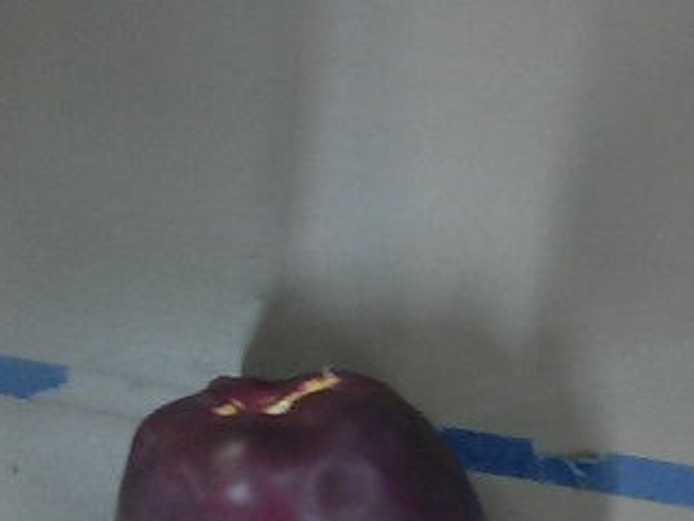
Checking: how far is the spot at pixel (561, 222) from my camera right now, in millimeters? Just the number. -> 208
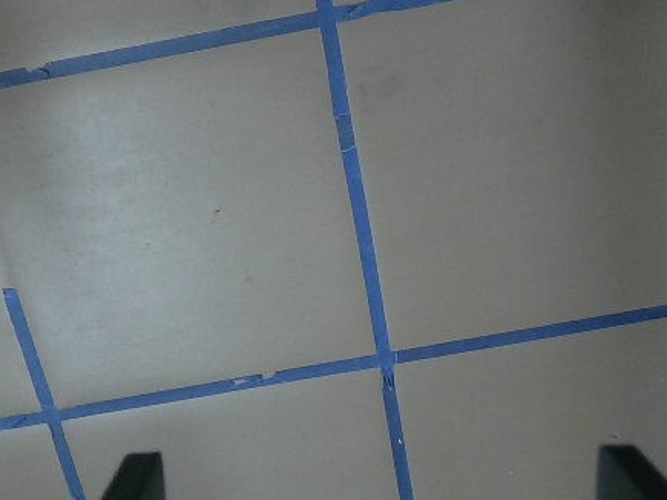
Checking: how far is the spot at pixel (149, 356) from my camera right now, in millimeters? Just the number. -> 506
